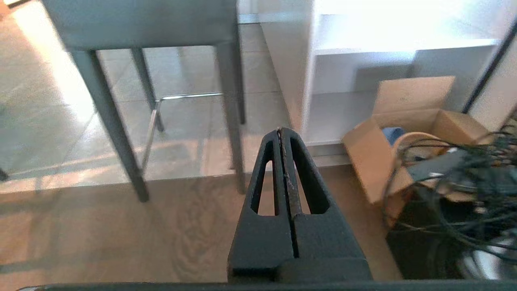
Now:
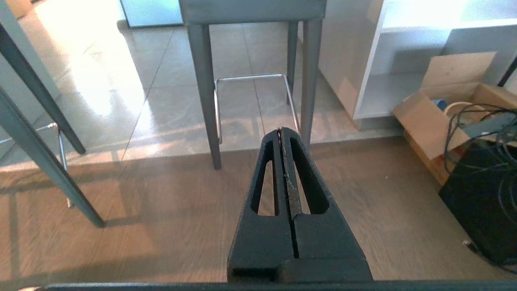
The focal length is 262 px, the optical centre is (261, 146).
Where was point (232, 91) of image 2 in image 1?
[185, 108]
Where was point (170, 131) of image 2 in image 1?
[107, 154]
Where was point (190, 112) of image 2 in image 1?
[135, 133]
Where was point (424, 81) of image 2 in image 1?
[376, 107]
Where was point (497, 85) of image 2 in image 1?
[461, 111]
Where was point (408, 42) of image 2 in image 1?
[369, 58]
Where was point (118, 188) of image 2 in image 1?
[29, 223]
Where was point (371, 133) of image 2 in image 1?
[325, 161]
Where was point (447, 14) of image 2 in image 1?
[398, 33]
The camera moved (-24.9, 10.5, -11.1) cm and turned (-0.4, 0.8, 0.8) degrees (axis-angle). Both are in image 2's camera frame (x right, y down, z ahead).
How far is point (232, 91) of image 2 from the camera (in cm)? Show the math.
In image 1: (185, 108)
Lens distortion: small
Corrected for the turn = (185, 108) rotated by (0.4, -0.8, -0.8) degrees = (180, 107)
Shift in x = 180 - 232 = -52 px
Pixels from centre = 180 - 261 = -81 px
Depth = (focal length * move right - pixels from centre * move ahead) / shift = (262 * (-24.9) - (-81) * (-11.1)) / (-52) = (-6523.8 - 899.1) / (-52) = -7422.9 / (-52) = 142.7 cm
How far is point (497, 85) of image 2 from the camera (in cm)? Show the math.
In image 1: (461, 111)
Lens distortion: small
Corrected for the turn = (461, 111) rotated by (0.4, -0.8, -0.8) degrees = (455, 107)
Shift in x = 455 - 497 = -42 px
Pixels from centre = 455 - 261 = 194 px
Depth = (focal length * move right - pixels from centre * move ahead) / shift = (262 * (-24.9) - 194 * (-11.1)) / (-42) = (-6523.8 - (-2153.4)) / (-42) = -4370.4 / (-42) = 104.1 cm
